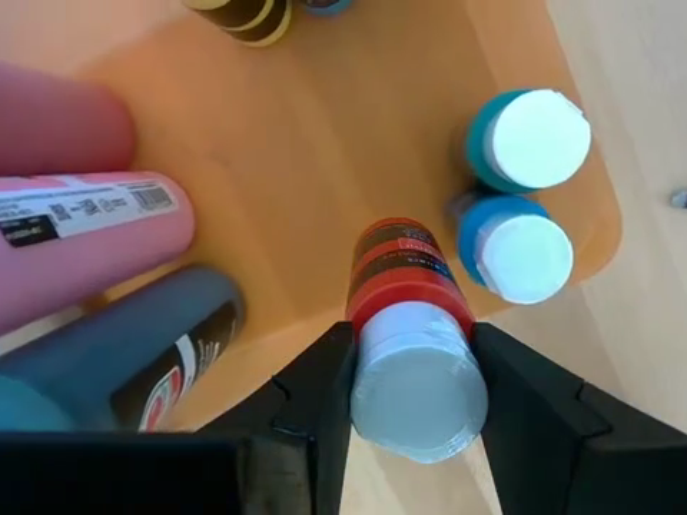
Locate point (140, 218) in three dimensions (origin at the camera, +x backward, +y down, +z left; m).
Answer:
(-0.195, -0.016, 0.083)

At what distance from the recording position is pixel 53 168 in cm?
18.8

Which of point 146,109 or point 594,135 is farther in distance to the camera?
point 146,109

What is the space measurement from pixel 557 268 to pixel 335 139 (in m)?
0.134

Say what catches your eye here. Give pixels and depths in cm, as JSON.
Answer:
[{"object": "small red paint pot", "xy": [405, 344], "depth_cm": 8.6}, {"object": "dark bottle", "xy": [140, 356], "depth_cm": 15.9}]

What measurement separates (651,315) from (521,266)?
0.147 m

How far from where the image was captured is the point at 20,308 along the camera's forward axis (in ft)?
0.447

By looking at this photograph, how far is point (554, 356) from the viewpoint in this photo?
0.241 metres

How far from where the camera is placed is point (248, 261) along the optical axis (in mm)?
250

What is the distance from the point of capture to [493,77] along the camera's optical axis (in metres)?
0.216

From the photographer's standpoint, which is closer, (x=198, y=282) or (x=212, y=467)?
(x=212, y=467)

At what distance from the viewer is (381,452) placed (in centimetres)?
26.6

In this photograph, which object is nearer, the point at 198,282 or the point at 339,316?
the point at 198,282

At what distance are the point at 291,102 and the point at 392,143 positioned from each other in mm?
54

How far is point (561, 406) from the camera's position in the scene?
64 mm

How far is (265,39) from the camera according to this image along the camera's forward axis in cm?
21.6

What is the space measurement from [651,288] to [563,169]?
14.5 centimetres

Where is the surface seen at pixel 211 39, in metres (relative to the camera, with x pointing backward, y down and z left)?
(-0.229, -0.106, 0.064)
